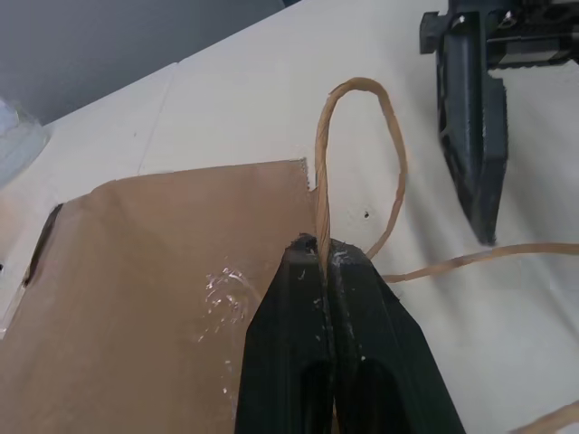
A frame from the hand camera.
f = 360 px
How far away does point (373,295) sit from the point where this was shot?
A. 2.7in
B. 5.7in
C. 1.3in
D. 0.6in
A
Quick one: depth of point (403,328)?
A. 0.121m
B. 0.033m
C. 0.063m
C
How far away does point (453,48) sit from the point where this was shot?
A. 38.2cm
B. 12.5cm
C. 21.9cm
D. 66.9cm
B
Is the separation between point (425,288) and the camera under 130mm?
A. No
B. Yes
A
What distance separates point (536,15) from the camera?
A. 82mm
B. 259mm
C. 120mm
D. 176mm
C
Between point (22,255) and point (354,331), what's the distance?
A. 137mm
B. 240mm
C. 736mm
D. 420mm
D
